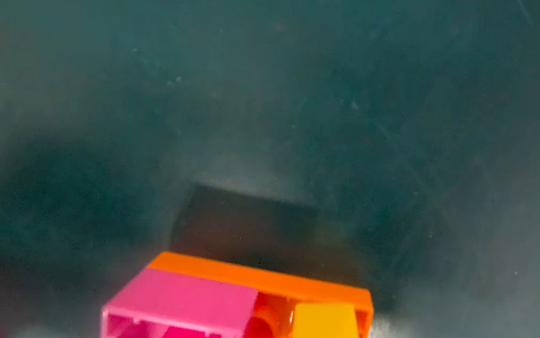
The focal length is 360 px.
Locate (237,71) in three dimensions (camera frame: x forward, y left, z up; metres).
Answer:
(0.106, 0.009, 0.026)

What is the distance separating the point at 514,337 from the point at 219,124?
113mm

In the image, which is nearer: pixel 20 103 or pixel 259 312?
pixel 259 312

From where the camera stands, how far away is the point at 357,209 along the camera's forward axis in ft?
0.351

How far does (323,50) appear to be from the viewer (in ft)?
0.330

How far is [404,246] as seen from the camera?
4.20 inches

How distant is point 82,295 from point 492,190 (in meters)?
0.135

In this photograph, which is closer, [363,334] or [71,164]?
[363,334]

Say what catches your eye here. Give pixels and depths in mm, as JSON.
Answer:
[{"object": "orange brick", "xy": [265, 278], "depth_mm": 104}]

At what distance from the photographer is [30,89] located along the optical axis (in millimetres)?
117

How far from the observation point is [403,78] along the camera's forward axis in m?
0.098

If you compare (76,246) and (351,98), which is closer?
(351,98)

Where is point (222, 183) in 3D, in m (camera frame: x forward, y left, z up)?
(0.112, 0.014, -0.004)

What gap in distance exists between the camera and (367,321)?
9.6cm

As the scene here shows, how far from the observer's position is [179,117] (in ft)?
0.364

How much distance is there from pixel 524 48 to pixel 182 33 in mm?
96

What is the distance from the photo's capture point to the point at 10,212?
125mm
